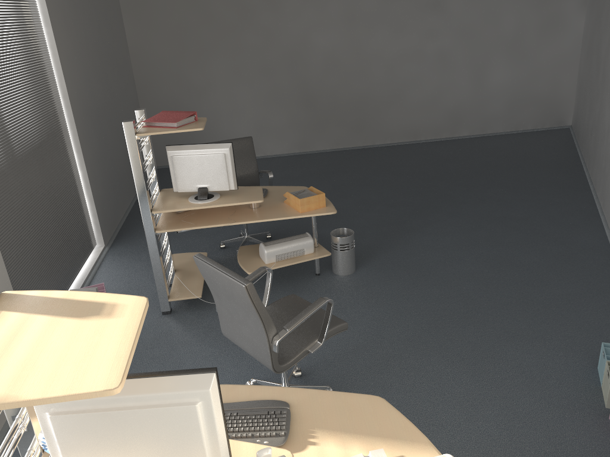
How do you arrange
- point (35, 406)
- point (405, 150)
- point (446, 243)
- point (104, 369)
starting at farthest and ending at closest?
point (405, 150)
point (446, 243)
point (35, 406)
point (104, 369)

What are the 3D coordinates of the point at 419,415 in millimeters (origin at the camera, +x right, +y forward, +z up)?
(661, 3044, -1076)

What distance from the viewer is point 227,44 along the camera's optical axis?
782cm

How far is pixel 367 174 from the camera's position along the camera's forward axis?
24.1 ft

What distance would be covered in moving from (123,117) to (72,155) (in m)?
2.03

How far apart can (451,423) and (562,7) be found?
7.57m

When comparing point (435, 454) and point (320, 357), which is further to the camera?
point (320, 357)

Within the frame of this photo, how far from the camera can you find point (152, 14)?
24.8ft

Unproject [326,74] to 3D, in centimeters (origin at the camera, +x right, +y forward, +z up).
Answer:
(34, 815, 237)

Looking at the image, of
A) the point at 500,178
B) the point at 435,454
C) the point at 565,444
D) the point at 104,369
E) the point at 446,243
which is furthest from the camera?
the point at 500,178

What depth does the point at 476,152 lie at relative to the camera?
7.95m

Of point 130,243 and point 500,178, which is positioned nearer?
point 130,243

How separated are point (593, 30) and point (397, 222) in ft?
13.9

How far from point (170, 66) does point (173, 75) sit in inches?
5.1

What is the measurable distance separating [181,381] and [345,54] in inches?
290

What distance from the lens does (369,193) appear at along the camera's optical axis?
659cm

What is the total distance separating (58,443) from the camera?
1481 millimetres

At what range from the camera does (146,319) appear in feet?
13.8

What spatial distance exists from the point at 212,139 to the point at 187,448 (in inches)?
284

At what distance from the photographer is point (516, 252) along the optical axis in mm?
4840

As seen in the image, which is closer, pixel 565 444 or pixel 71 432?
pixel 71 432

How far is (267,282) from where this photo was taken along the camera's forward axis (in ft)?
10.6

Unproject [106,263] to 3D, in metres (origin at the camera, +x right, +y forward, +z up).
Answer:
(-1.97, 5.25, -0.35)
